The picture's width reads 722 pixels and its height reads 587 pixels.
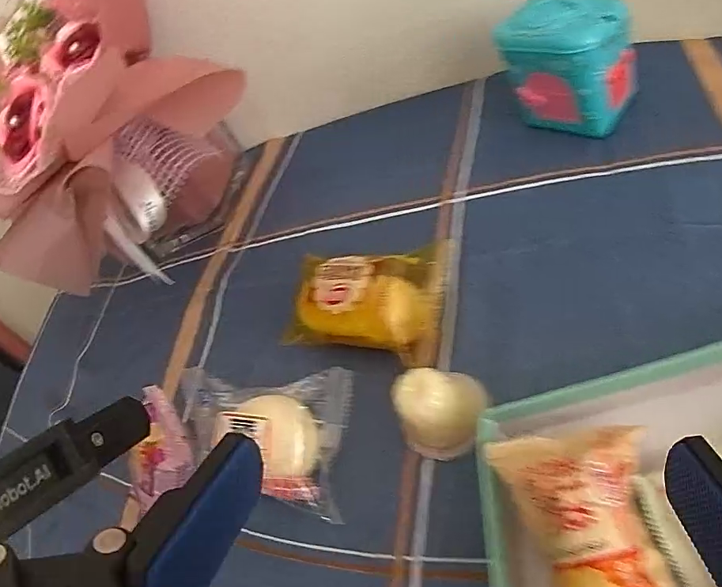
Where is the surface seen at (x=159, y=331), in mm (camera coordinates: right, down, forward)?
(-183, 33, 411)

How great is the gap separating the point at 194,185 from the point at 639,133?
0.374 meters

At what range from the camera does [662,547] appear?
0.452 feet

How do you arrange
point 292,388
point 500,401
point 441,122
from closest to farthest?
1. point 500,401
2. point 292,388
3. point 441,122

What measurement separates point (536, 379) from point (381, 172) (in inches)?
8.58

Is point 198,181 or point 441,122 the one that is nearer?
point 441,122

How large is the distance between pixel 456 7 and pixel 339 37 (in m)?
0.109

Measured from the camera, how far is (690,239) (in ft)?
0.695

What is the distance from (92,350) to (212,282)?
0.191 meters

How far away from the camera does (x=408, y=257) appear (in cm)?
25.3

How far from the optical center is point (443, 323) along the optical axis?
0.263 metres

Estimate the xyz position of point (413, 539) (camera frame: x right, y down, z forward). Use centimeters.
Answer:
(2.0, 11.5, 20.7)

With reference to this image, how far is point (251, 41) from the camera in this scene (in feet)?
1.362

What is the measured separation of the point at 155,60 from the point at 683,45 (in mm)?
427

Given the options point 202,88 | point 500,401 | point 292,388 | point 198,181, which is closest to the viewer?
point 500,401

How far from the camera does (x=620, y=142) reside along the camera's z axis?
0.899 feet

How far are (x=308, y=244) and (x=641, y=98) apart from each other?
0.271 metres

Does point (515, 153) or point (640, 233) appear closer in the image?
point (640, 233)

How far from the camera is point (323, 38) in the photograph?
1.319ft

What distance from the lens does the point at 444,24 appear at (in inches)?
14.43

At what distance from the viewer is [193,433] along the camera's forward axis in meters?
0.247

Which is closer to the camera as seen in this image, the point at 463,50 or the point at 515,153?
the point at 515,153

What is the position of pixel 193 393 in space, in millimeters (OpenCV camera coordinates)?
(-97, 56, 263)
